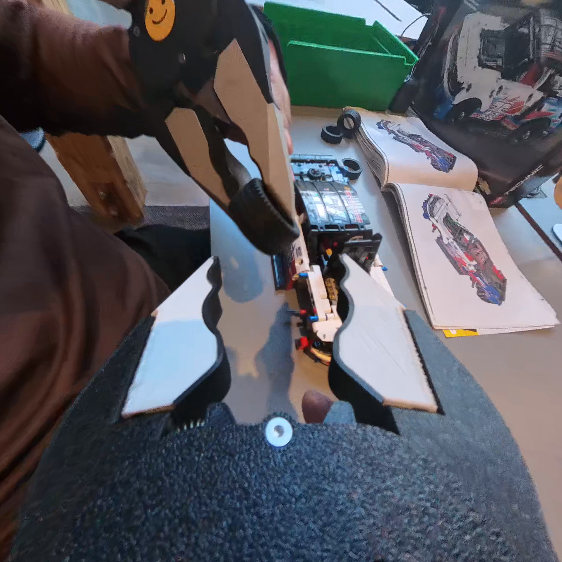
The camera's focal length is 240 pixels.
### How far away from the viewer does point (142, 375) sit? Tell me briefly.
Somewhere near 6.7 centimetres.

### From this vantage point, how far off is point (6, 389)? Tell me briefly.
About 15.2 centimetres from the camera.

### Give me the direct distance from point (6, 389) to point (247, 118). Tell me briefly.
Around 22.9 centimetres.

